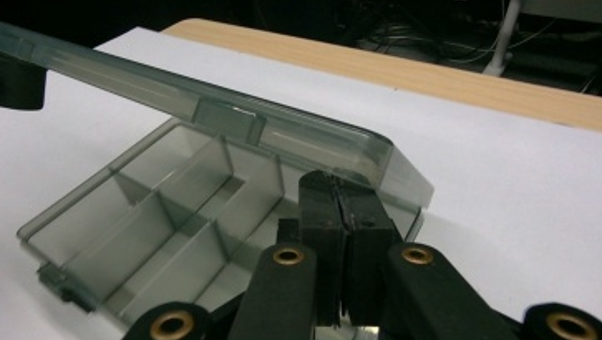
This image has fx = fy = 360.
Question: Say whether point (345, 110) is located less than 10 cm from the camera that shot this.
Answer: No.

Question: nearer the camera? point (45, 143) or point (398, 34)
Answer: Point (45, 143).

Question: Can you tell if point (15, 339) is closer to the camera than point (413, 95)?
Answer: Yes.

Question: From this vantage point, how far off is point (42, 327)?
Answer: ~20.6 cm.

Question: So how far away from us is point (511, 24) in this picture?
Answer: ~135.1 cm.

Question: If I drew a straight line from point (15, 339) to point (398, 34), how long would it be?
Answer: ~189.5 cm.

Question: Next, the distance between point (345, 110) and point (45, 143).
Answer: ~28.5 cm.

